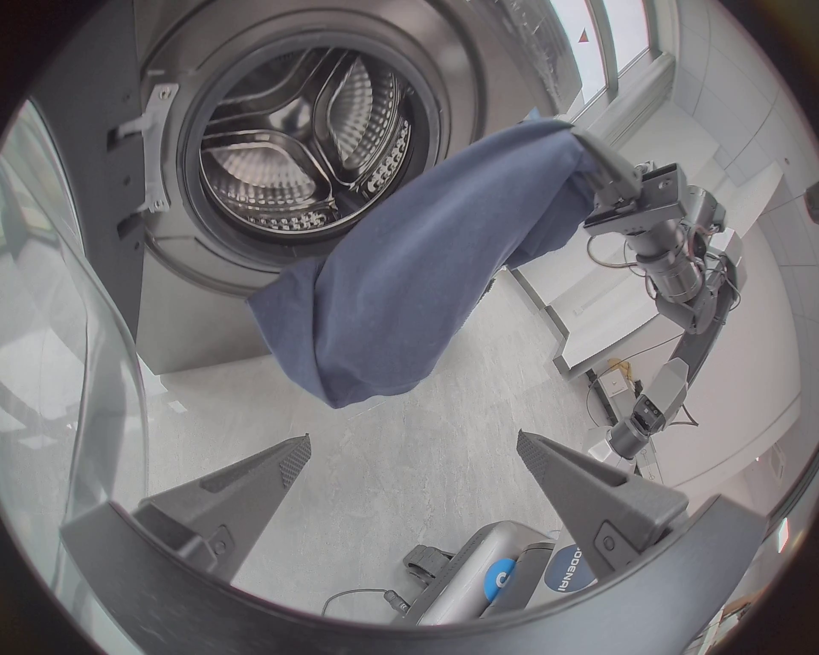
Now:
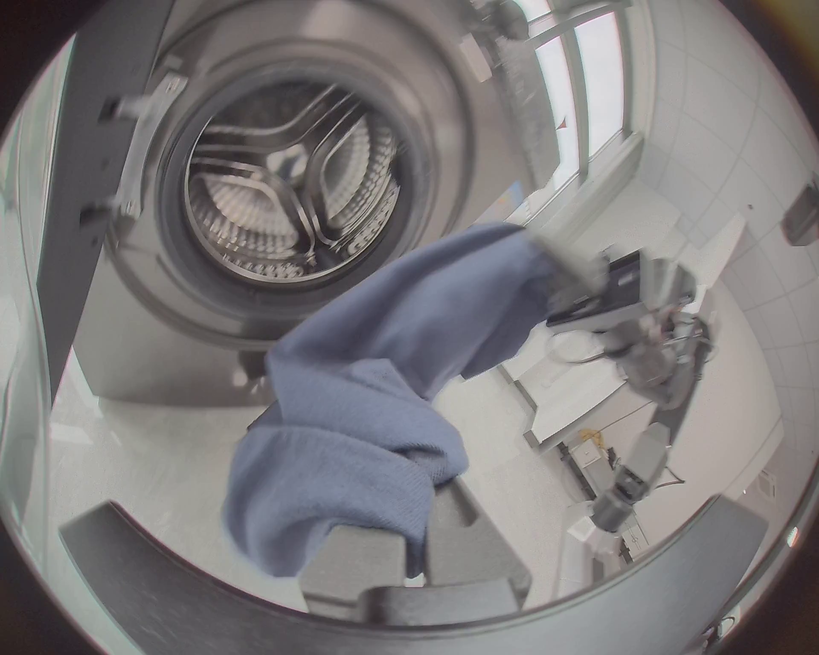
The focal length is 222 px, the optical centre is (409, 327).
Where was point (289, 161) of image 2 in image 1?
[292, 114]
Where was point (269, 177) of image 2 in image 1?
[274, 137]
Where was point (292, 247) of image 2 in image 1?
[311, 196]
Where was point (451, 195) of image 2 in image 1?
[466, 127]
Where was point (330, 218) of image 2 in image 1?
[344, 159]
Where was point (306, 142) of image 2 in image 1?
[306, 94]
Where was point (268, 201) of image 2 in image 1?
[278, 155]
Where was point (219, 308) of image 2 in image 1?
[261, 269]
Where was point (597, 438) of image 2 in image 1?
[626, 369]
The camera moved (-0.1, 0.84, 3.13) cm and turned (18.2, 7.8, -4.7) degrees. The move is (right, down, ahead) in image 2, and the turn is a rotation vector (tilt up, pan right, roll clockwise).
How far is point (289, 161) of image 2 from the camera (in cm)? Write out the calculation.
In image 1: (292, 114)
Lens distortion: too large to triangulate
Depth ≈ 35.0 cm
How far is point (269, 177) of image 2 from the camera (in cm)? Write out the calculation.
In image 1: (274, 137)
Lens distortion: too large to triangulate
Depth ≈ 35.7 cm
